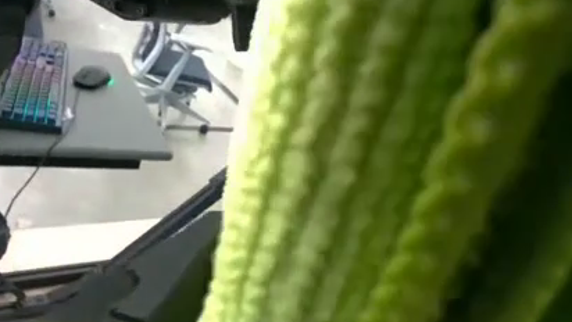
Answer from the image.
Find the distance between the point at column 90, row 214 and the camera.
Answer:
Its depth is about 191.1 centimeters.
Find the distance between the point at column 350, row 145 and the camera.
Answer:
Its depth is about 5.1 centimeters.
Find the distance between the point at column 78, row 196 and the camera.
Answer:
Its depth is about 197.9 centimeters.
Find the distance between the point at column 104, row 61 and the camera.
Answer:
Its depth is about 122.3 centimeters.
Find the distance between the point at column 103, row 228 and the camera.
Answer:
Its depth is about 75.2 centimeters.
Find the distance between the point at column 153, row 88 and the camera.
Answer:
Its depth is about 272.6 centimeters.
